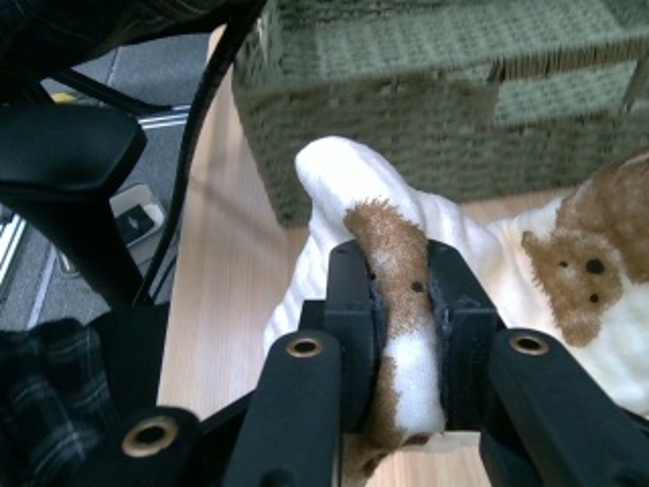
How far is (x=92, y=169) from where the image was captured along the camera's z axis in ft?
1.16

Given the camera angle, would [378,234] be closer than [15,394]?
Yes

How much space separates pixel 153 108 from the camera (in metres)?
1.43

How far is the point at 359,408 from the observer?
2.98 inches

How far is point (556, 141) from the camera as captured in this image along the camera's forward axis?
27.9 centimetres

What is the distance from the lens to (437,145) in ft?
0.90

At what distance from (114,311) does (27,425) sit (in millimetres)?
126

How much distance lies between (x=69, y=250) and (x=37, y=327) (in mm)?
113

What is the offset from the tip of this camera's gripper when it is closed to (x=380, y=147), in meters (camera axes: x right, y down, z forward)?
(0.019, -0.067, 0.162)

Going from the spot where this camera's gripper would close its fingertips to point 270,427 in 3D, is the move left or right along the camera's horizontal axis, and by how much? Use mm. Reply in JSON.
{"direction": "left", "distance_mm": 23}

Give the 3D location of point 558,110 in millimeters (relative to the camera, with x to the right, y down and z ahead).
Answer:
(146, -83, 264)

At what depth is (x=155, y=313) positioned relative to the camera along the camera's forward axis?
0.41 meters

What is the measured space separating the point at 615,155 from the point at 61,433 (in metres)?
0.42

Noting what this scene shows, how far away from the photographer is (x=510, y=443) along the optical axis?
0.207 feet

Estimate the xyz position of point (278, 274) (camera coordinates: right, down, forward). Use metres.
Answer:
(-0.031, 0.022, 0.310)

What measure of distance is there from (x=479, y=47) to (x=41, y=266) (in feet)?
3.99

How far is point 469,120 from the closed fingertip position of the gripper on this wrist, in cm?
18.5

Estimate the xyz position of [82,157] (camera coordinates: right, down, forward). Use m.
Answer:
(-0.191, -0.068, 0.361)

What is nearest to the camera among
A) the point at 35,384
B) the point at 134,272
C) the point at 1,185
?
the point at 35,384

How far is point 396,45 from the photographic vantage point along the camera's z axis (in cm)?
43.1

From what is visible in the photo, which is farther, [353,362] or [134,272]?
[134,272]

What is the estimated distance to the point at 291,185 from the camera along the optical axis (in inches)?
11.62

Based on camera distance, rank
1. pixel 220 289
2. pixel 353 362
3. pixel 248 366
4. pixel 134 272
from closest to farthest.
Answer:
pixel 353 362, pixel 248 366, pixel 220 289, pixel 134 272

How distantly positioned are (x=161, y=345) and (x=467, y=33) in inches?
16.10

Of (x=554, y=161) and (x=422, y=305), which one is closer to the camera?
(x=422, y=305)

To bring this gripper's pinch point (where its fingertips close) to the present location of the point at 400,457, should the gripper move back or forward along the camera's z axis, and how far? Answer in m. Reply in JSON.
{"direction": "forward", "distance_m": 0.125}

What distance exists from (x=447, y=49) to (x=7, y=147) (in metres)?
0.40
